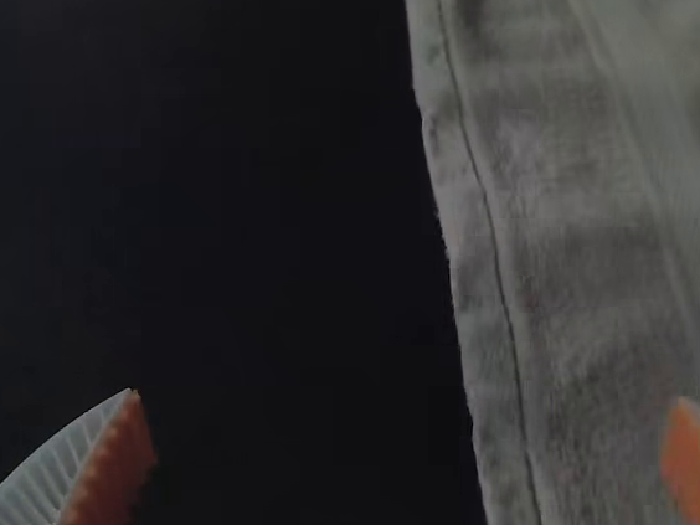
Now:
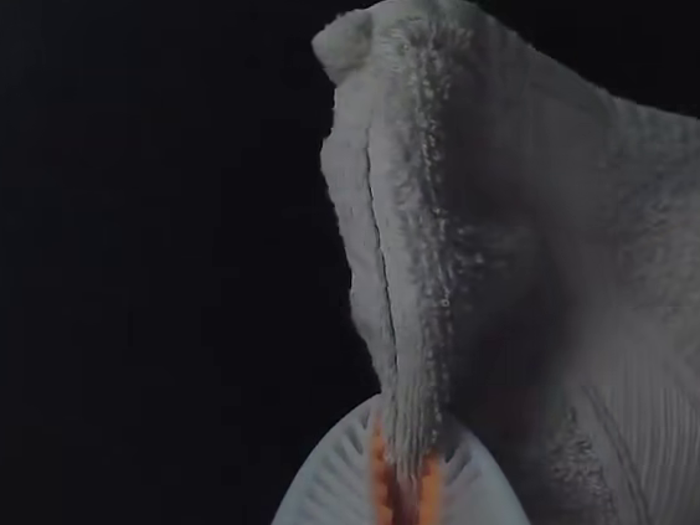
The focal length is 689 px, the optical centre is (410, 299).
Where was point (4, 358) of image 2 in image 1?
[166, 188]
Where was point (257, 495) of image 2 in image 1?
[408, 303]
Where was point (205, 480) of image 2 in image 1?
[357, 288]
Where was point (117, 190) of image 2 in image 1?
[292, 55]
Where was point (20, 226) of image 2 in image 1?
[196, 84]
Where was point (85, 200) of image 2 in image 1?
[261, 63]
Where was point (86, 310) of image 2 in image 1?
[256, 145]
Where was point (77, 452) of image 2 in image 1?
[229, 265]
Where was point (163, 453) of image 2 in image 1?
[318, 263]
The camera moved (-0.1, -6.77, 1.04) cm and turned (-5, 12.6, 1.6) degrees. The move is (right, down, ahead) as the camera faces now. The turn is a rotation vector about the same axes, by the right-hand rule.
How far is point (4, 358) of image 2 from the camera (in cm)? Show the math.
Match in image 1: (166, 188)
Lens distortion: too large to triangulate
Depth ≈ 17.0 cm
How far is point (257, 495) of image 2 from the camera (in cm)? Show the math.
Match in image 1: (408, 303)
Lens distortion: too large to triangulate
Depth ≈ 17.4 cm
